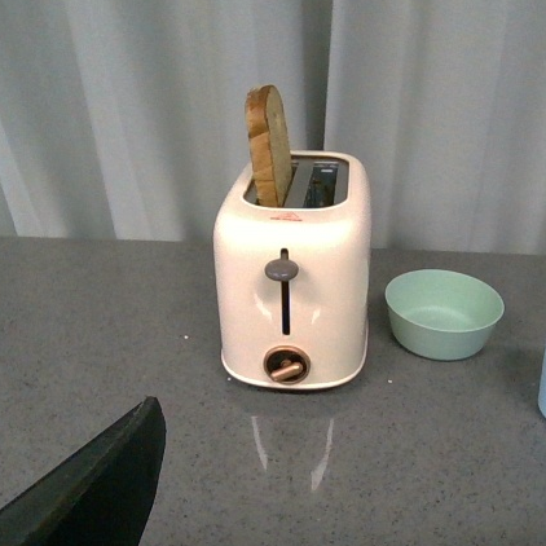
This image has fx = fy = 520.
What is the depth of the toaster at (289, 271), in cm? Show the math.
Physical span ≈ 12.2 cm
Edges: (215, 271), (368, 271)
Span in pixels = 368 - 215 = 153 px
Distance = focal length * physical span / span in pixels = 520 * 12.2 / 153 = 41.5 cm
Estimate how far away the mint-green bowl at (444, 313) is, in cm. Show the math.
Physical span ≈ 11.4 cm
Edges: (390, 315), (502, 315)
Span in pixels = 502 - 390 = 112 px
Distance = focal length * physical span / span in pixels = 520 * 11.4 / 112 = 52.9 cm
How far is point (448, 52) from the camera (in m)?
0.593
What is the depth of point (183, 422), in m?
0.435
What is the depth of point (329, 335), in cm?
42.3
